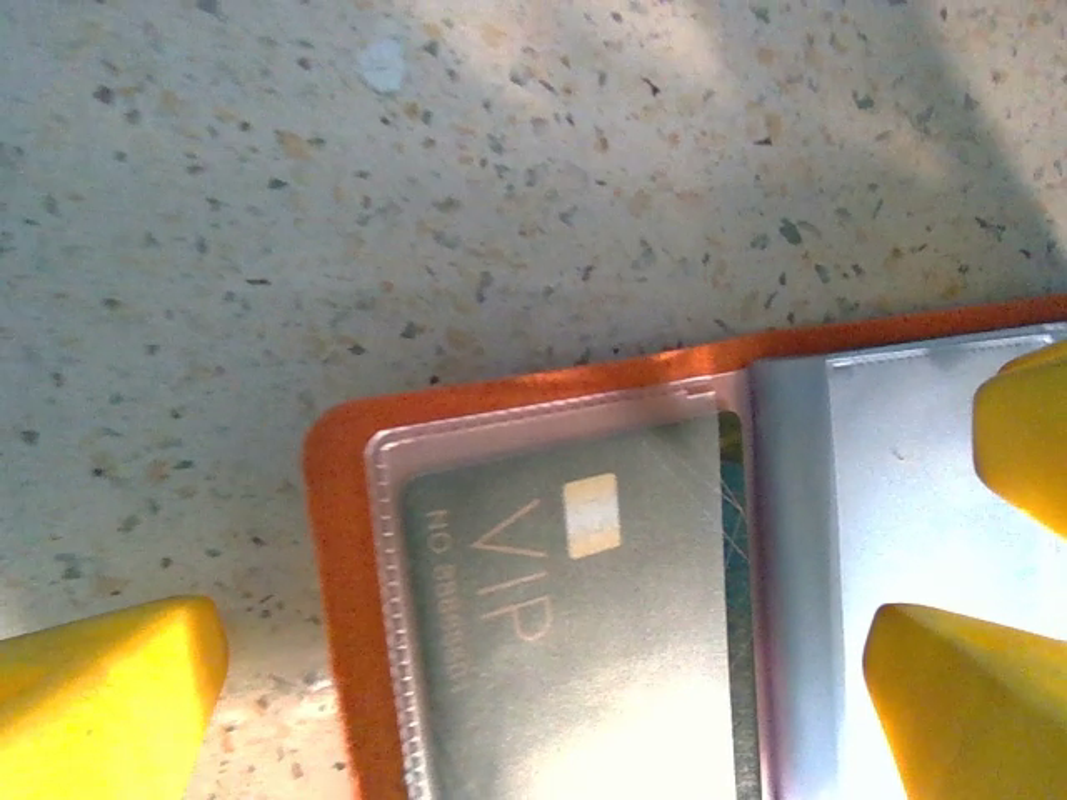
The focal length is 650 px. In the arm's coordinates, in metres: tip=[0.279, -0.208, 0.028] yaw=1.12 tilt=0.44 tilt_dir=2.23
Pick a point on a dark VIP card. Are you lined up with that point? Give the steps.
Dark VIP card: pixel (569, 582)
Where the gripper would land: (531, 612)
Offset right in the image ~ 0.007 m
Offset up in the image ~ 0.004 m
Image right, in the arm's axes = (cos(yaw), sin(yaw)) = (cos(1.12), sin(1.12)) = (0.436, 0.900)
Image up, in the arm's axes = (-sin(yaw), cos(yaw)) = (-0.900, 0.436)
Move = offset right * image right + offset up * image up = 0.007 * (0.436, 0.900) + 0.004 * (-0.900, 0.436) = (-0.001, 0.008) m
Goal = tip + move = (0.279, -0.208) + (-0.001, 0.008) = (0.278, -0.200) m
Distance to move = sqrt((-0.001)**2 + 0.008**2) = 0.008 m
Lined up (within 0.02 m)? 0.008 < 0.02, so yes
